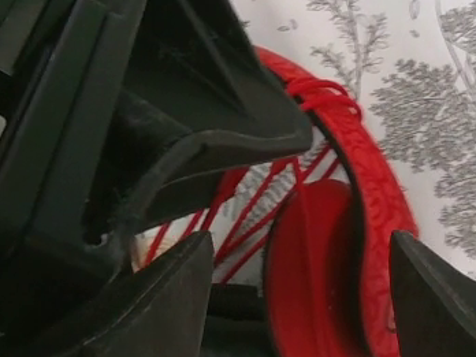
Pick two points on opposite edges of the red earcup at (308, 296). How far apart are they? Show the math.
Actual span ≈ 3.2 cm
Edge pixels: (267, 304), (357, 288)
Apparent span = √((357 - 267)² + (304 - 288)²) = 91 px
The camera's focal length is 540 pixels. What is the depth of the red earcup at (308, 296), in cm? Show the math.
Distance = focal length × actual span / apparent span = 540 × 3.2 / 91 = 19.0 cm
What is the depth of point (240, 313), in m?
0.205
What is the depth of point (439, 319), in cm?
9.3
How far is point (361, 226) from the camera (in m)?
0.187
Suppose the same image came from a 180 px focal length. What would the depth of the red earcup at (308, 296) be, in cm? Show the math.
Distance = focal length × actual span / apparent span = 180 × 3.2 / 91 = 6.3 cm
